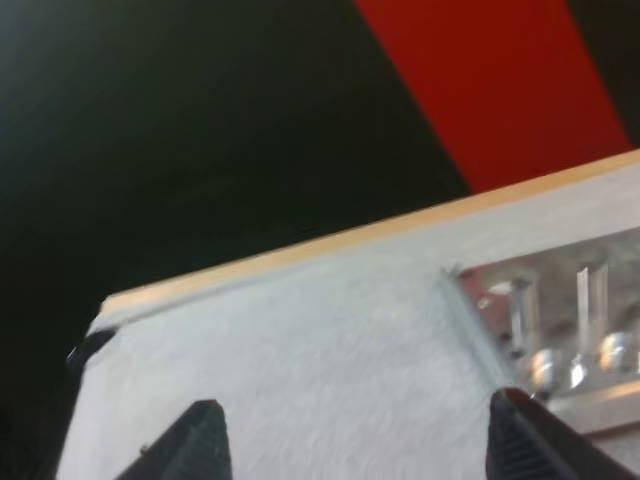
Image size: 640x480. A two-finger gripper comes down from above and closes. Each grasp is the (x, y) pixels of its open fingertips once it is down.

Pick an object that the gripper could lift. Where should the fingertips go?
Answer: [[493, 306], [553, 319]]

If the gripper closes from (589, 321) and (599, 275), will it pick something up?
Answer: Yes

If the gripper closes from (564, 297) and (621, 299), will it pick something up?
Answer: Yes

